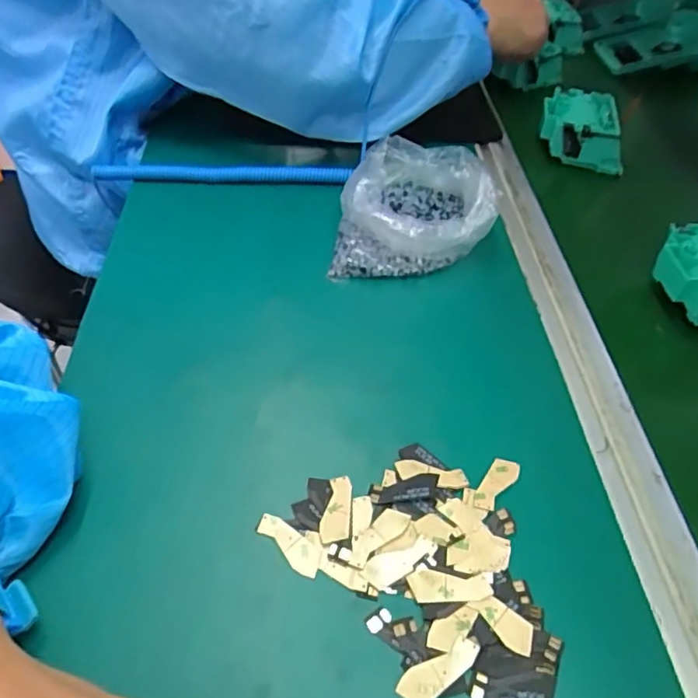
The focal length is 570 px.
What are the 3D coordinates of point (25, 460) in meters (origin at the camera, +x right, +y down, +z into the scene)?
(-0.140, 0.048, 0.245)

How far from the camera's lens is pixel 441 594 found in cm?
25.7

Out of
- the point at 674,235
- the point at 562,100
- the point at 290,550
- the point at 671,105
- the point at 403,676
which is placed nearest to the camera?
the point at 403,676

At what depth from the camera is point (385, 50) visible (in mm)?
433

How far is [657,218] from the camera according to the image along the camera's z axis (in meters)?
0.556

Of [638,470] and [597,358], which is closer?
[638,470]

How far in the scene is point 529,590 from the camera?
0.262 m

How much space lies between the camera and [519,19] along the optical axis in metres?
0.601

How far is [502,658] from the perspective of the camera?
0.243m

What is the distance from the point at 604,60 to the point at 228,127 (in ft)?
1.692

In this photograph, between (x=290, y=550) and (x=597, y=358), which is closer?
(x=290, y=550)

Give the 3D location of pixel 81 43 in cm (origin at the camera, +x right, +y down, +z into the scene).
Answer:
(-22.1, -25.2, 46.6)

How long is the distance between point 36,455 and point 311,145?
374 millimetres

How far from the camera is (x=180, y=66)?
0.445m

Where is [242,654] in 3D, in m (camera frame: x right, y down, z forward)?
(-0.045, 0.130, 0.240)

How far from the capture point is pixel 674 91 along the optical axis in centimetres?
74.0

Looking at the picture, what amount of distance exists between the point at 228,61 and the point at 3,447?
0.323 meters

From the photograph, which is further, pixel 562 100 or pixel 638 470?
pixel 562 100

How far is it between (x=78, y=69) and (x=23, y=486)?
383 mm

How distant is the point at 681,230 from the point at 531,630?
0.307m

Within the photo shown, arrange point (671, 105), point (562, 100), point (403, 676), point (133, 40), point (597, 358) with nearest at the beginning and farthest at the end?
point (403, 676), point (597, 358), point (133, 40), point (562, 100), point (671, 105)

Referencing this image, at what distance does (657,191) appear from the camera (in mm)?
549

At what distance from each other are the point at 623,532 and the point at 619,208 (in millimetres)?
386
